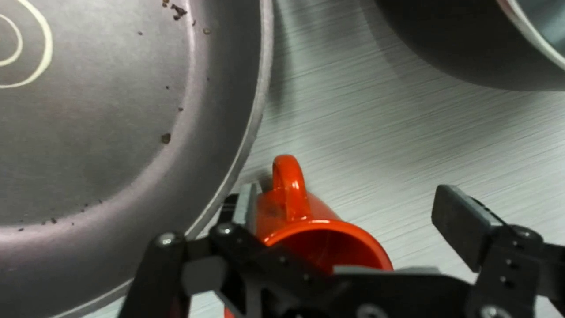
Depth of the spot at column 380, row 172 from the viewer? 24.8 cm.
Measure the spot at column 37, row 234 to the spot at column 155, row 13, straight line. 15.8 cm.
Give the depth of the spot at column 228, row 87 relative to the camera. 19.2 cm.
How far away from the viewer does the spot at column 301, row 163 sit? 23.6 cm.
